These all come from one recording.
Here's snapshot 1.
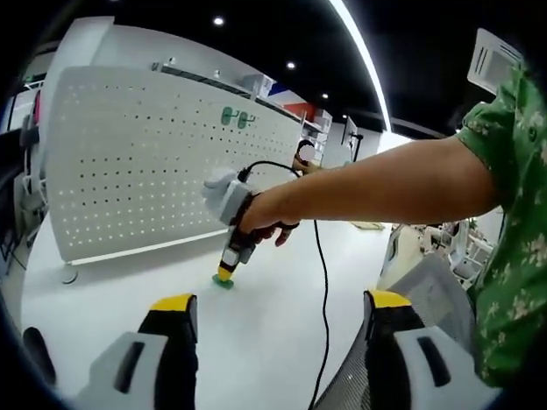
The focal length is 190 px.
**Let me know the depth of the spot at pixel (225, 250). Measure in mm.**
272 millimetres

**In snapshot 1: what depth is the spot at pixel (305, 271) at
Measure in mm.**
432 millimetres

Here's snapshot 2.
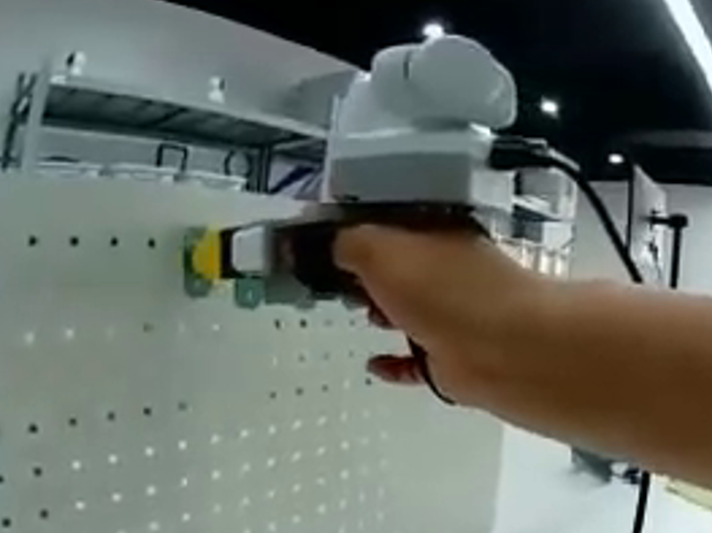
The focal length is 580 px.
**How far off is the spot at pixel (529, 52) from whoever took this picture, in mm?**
4020 millimetres

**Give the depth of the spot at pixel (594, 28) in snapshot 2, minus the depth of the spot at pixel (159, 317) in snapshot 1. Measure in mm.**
3368 millimetres

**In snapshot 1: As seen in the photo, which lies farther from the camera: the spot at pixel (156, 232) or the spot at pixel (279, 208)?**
the spot at pixel (156, 232)

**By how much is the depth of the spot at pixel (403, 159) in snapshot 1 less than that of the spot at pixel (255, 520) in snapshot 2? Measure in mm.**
240 millimetres

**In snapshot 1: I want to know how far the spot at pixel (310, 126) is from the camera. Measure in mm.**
4126 millimetres

